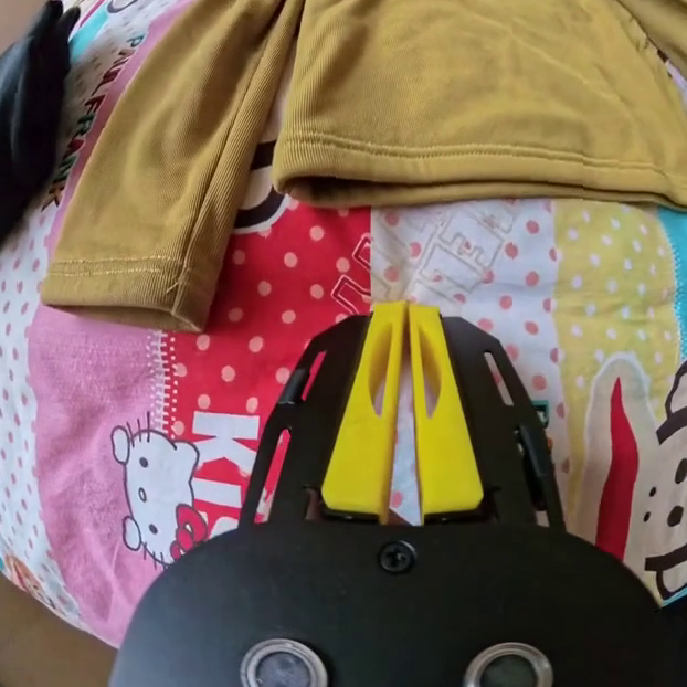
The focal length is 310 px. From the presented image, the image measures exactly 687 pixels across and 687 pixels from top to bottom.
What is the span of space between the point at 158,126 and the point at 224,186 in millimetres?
80

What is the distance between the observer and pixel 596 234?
6.39 inches

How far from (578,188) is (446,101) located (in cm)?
11.4

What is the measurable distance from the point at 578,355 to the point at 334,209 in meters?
0.18

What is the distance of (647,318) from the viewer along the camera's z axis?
0.516 feet

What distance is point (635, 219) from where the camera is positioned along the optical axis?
0.16 metres

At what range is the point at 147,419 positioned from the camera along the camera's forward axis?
0.18 meters

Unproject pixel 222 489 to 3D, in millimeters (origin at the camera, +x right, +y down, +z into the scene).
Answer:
(-72, 83, 166)

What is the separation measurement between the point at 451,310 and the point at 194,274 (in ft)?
0.47

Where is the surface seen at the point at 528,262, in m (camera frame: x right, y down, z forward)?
(0.116, -0.051, 0.168)

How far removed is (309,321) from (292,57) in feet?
0.66

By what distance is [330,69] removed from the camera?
15.2 cm

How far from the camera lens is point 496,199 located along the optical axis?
170 mm

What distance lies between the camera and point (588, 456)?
15.2 cm

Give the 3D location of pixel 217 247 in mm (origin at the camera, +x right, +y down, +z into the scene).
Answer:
(-74, -52, 169)

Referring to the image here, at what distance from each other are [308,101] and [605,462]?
30.1cm

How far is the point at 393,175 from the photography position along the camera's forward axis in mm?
163

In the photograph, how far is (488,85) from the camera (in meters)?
0.15
